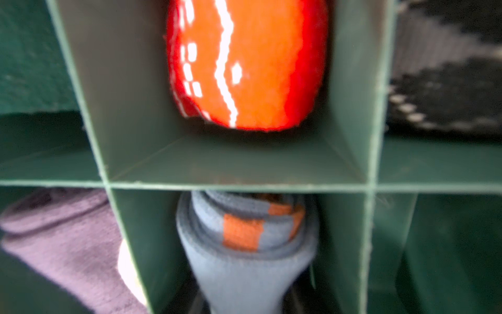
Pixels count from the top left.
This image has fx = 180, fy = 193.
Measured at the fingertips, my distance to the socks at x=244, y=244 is 0.05 m.
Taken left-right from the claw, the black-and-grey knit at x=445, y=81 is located 0.05 m to the right.
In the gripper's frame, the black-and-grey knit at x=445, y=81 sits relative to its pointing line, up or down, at 0.08 m up.
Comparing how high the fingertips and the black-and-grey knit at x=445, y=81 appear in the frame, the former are lower.
